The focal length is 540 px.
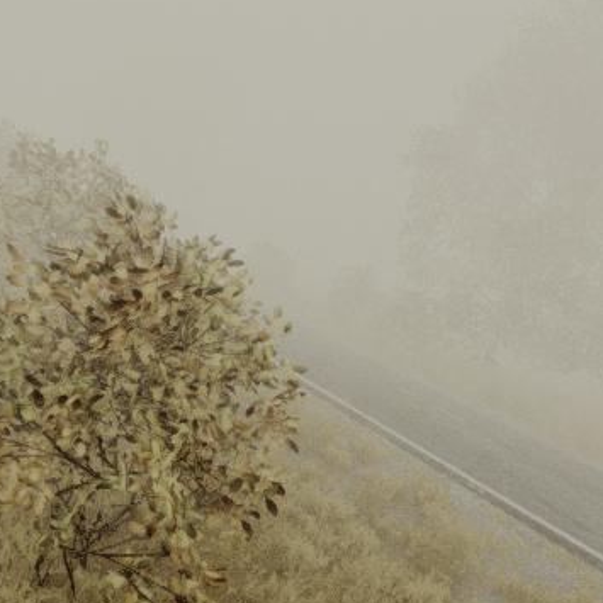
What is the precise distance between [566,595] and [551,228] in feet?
66.3

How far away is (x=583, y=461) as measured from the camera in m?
14.4

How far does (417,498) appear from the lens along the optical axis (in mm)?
7871

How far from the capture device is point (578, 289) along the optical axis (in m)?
23.4

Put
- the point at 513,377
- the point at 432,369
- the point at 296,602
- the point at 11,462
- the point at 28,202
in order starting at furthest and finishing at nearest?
the point at 513,377 → the point at 432,369 → the point at 28,202 → the point at 296,602 → the point at 11,462

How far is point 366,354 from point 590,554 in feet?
41.9

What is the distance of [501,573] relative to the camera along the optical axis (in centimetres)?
632

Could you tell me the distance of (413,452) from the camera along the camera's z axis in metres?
10.2

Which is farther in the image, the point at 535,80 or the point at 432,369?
the point at 535,80

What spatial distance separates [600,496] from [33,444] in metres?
11.3

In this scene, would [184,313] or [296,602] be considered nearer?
[184,313]

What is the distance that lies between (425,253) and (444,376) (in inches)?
393

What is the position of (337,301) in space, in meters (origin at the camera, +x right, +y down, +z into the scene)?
(2.20, 0.12, 32.70)

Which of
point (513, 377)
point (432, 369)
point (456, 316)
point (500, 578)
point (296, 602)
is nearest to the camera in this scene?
point (296, 602)

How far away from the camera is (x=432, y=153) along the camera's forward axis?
25.4 m

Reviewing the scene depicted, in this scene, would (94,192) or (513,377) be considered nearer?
(94,192)

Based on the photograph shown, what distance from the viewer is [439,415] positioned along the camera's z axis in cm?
1339

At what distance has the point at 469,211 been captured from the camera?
1119 inches

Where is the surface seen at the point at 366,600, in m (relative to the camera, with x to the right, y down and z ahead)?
(0.61, 2.82, 4.89)

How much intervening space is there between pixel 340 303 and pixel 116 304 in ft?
90.3

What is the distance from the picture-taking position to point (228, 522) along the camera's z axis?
18.1ft
